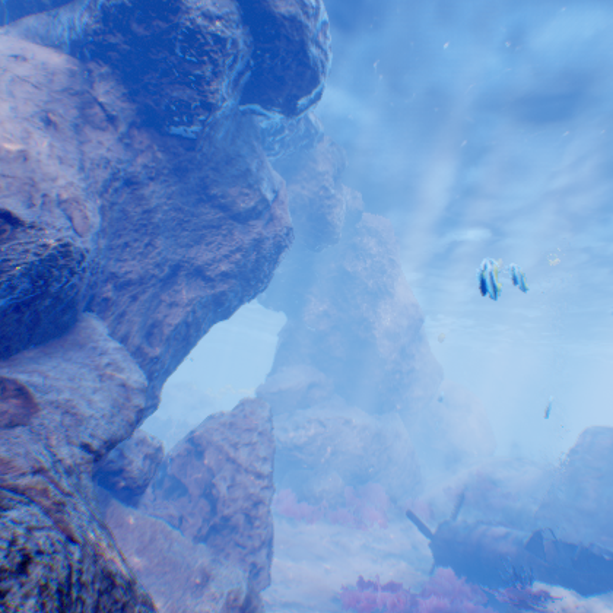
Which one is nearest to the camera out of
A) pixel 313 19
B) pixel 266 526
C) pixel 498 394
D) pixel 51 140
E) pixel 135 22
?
pixel 51 140

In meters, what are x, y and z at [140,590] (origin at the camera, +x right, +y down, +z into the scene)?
(-0.97, 1.70, 3.21)

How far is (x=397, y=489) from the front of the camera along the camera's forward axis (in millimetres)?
21740

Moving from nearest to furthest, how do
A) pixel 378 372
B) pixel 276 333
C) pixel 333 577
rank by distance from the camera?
pixel 333 577, pixel 378 372, pixel 276 333

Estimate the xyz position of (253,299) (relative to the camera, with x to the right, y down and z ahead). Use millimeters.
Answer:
(-4784, -884, 46005)

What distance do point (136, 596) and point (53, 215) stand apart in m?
4.15

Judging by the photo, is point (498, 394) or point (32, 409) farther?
point (498, 394)

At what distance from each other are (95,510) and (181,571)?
426 cm

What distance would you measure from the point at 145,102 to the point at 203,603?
729 cm

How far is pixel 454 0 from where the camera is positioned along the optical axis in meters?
9.84

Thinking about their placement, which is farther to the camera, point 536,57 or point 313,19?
point 536,57

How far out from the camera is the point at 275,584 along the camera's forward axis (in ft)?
38.8

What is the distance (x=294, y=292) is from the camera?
23555 mm

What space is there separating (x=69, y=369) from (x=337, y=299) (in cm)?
1721

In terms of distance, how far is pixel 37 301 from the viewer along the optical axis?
5.60m

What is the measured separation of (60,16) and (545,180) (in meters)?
16.1

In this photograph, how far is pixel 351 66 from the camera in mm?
12623

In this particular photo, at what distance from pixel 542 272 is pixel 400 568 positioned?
64.2ft

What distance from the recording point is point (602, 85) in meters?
11.4

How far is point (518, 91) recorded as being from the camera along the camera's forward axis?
40.3 feet

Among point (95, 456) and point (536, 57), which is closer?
point (95, 456)

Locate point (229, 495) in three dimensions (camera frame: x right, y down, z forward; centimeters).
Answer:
(-147, 380, 1038)

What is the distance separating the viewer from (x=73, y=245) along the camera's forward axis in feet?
18.6
